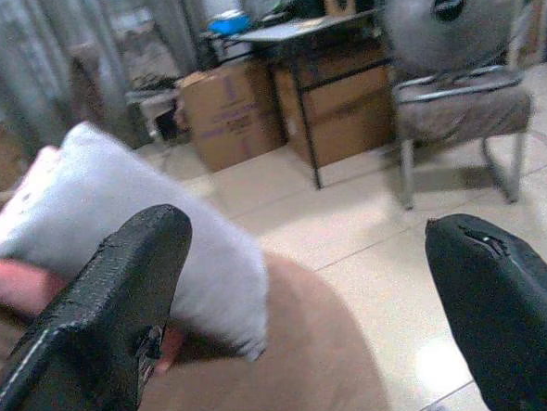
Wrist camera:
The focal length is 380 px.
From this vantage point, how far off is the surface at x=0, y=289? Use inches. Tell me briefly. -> Looks like 20.8 in.
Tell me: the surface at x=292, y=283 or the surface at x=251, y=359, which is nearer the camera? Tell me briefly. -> The nearer one is the surface at x=251, y=359.
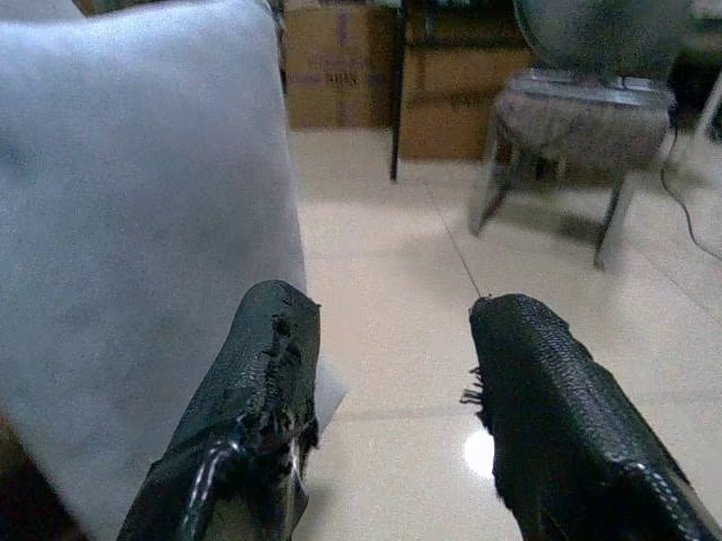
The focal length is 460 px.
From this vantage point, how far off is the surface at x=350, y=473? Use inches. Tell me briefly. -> Looks like 29.1 in.
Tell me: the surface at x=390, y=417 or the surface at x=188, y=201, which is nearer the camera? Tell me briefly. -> The nearer one is the surface at x=188, y=201.
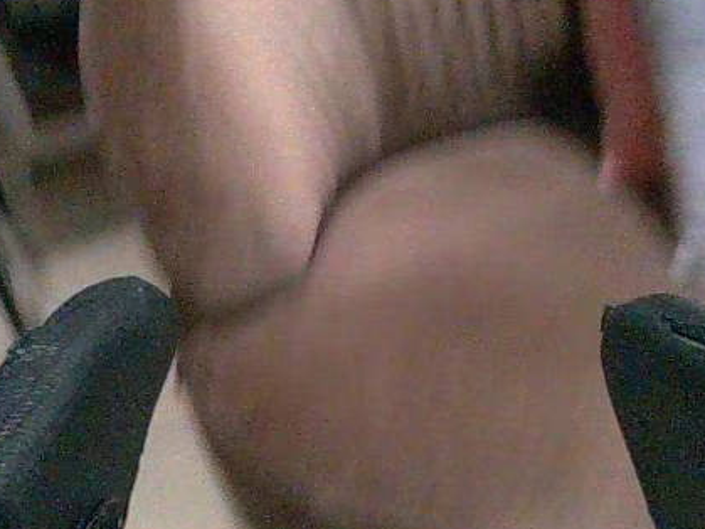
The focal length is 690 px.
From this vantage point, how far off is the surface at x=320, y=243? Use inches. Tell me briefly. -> Looks like 26.0 in.
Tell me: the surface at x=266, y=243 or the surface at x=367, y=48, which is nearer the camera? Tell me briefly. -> The nearer one is the surface at x=266, y=243.
